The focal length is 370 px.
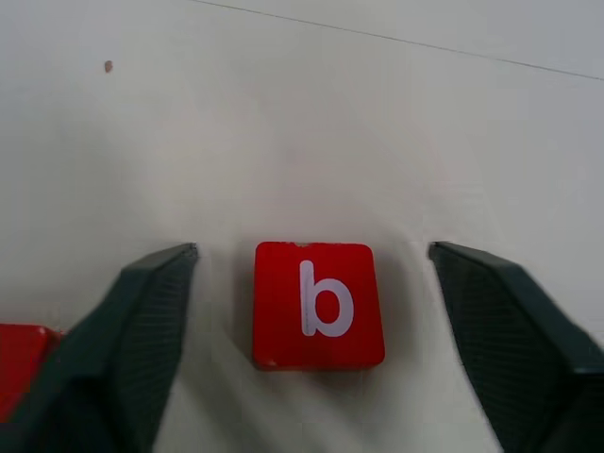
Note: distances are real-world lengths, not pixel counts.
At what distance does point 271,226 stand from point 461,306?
56mm

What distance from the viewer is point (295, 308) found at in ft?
0.302

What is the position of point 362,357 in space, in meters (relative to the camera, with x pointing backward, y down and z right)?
(-0.089, 0.032, 0.016)

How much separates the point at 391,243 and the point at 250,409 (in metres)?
0.062

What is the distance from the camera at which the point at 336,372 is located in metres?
0.098

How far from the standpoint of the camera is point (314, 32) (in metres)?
0.161

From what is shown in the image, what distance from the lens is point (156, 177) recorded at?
0.370 feet

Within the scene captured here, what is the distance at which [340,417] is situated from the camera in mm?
94

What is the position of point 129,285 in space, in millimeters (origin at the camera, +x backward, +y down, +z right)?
(-68, 11, -30)

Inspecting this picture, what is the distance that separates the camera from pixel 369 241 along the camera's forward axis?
0.116 metres

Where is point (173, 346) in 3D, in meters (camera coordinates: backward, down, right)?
(-0.076, 0.025, -0.025)

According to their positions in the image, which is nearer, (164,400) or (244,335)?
(164,400)

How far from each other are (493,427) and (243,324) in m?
0.061

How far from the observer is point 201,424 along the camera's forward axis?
0.087 m

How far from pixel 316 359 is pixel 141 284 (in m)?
0.044

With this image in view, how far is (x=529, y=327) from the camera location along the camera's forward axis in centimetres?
6.3

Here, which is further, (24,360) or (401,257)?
(401,257)

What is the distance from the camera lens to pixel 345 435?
9.2 centimetres

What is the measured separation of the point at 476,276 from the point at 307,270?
4.0 cm
